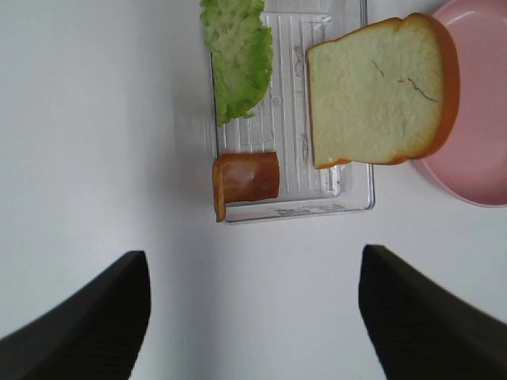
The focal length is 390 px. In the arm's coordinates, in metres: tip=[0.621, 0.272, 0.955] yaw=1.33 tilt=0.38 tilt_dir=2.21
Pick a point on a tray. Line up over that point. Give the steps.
Tray: at (302, 24)
Going straight down, the gripper lands at: (183, 189)
Offset right in the picture ≈ 0.109 m
Offset up in the picture ≈ 0.151 m
Picture right, in the arm's axes = (cos(yaw), sin(yaw)) = (cos(1.33), sin(1.33)) = (0.238, 0.971)
Picture up, in the arm's axes = (-sin(yaw), cos(yaw)) = (-0.971, 0.238)
Move = offset right × picture right + offset up × picture up = 0.109 × (0.238, 0.971) + 0.151 × (-0.971, 0.238) = (-0.121, 0.142) m
New position = tip + move = (0.621, 0.272) + (-0.121, 0.142) = (0.500, 0.414) m
Distance to move = √((-0.121)² + 0.142²) = 0.187 m
Lined up already (within 0.02 m)? 0.187 ≥ 0.02, so no
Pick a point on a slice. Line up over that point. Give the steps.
Slice: at (384, 81)
Going straight down, the gripper lands at: (183, 189)
Offset right in the picture ≈ 0.135 m
Offset up in the picture ≈ 0.087 m
Picture right, in the arm's axes = (cos(yaw), sin(yaw)) = (cos(1.33), sin(1.33)) = (0.238, 0.971)
Picture up, in the arm's axes = (-sin(yaw), cos(yaw)) = (-0.971, 0.238)
Move = offset right × picture right + offset up × picture up = 0.135 × (0.238, 0.971) + 0.087 × (-0.971, 0.238) = (-0.052, 0.152) m
New position = tip + move = (0.621, 0.272) + (-0.052, 0.152) = (0.569, 0.424) m
Distance to move = √((-0.052)² + 0.152²) = 0.161 m
Lined up already (within 0.02 m)? 0.161 ≥ 0.02, so no
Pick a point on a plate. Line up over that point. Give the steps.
Plate: at (469, 166)
Going straight down, the gripper lands at: (183, 189)
Offset right in the picture ≈ 0.290 m
Offset up in the picture ≈ 0.020 m
Picture right, in the arm's axes = (cos(yaw), sin(yaw)) = (cos(1.33), sin(1.33)) = (0.238, 0.971)
Picture up, in the arm's axes = (-sin(yaw), cos(yaw)) = (-0.971, 0.238)
Move = offset right × picture right + offset up × picture up = 0.290 × (0.238, 0.971) + 0.020 × (-0.971, 0.238) = (0.050, 0.286) m
New position = tip + move = (0.621, 0.272) + (0.050, 0.286) = (0.671, 0.558) m
Distance to move = √(0.050² + 0.286²) = 0.290 m
Lined up already (within 0.02 m)? 0.290 ≥ 0.02, so no
